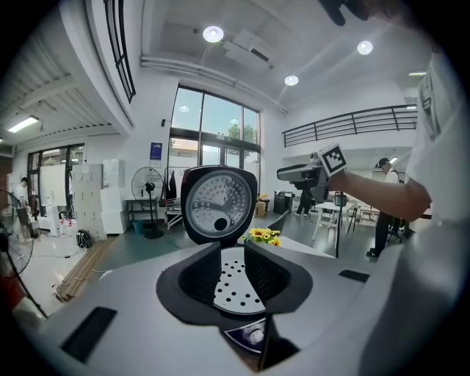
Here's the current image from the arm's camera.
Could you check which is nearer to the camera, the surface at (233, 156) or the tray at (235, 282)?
The tray at (235, 282).
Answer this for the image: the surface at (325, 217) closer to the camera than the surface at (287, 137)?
Yes.
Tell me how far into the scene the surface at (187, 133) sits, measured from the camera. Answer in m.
3.11 metres.
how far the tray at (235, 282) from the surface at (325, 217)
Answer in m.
4.85 metres.
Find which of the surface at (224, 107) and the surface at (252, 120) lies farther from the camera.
The surface at (252, 120).
